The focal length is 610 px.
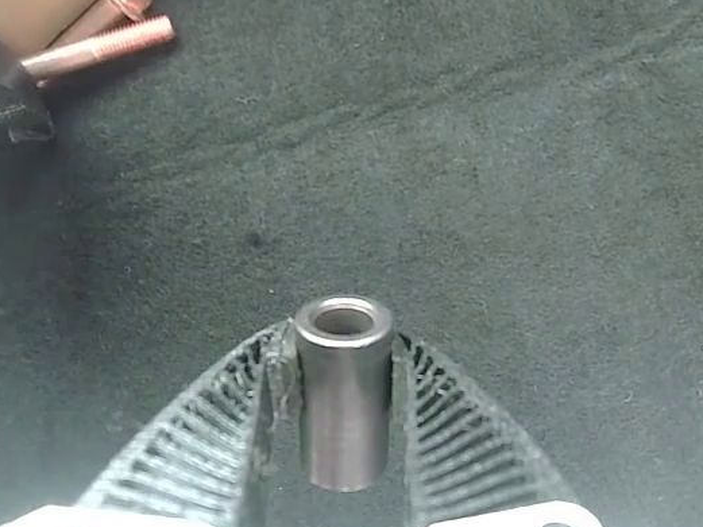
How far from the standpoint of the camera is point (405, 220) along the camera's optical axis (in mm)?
218

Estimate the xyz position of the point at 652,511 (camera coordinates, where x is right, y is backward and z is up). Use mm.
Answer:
(96, -199, -80)

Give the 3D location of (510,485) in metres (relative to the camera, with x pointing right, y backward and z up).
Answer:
(0.022, -0.087, -0.031)

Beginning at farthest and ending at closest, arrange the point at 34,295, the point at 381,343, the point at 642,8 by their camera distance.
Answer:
the point at 34,295
the point at 642,8
the point at 381,343

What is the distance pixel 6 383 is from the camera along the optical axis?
0.806 ft

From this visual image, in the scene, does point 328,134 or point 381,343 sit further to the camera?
point 328,134

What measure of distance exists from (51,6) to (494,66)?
0.16 m

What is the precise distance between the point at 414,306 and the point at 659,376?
82mm

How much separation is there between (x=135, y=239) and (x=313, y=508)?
0.12 meters

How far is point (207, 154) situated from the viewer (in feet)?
0.77

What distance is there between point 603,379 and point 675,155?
0.254 feet

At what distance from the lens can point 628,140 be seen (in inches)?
8.07

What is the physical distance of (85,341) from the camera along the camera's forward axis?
240mm

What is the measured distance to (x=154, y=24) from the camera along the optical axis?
232mm

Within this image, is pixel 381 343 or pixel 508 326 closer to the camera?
pixel 381 343

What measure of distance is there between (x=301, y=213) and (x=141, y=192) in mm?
65

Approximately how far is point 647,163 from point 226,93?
0.498 ft

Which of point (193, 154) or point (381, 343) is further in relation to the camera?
point (193, 154)

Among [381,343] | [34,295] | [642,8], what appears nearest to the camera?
[381,343]

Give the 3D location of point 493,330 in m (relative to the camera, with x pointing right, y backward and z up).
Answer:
(0.049, -0.211, -0.023)

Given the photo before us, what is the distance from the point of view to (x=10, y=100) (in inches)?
7.86

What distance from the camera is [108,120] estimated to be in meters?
0.24

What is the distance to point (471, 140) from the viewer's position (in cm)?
21.5
